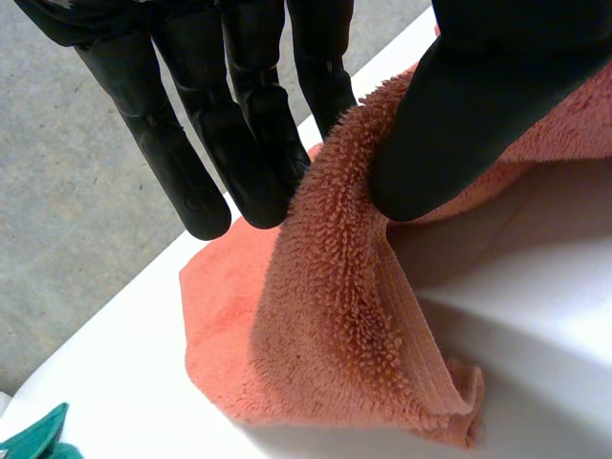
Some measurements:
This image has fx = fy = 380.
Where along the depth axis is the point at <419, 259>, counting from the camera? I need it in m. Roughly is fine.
About 0.20 metres
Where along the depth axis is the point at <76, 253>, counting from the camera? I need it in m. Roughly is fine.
About 0.58 metres
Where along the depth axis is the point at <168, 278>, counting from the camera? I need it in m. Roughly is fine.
About 0.48 metres
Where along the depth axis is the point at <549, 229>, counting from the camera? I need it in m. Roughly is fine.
About 0.16 metres
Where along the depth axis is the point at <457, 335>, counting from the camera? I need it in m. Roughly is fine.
About 0.15 metres
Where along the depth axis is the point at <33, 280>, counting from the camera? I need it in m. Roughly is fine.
About 0.56 metres
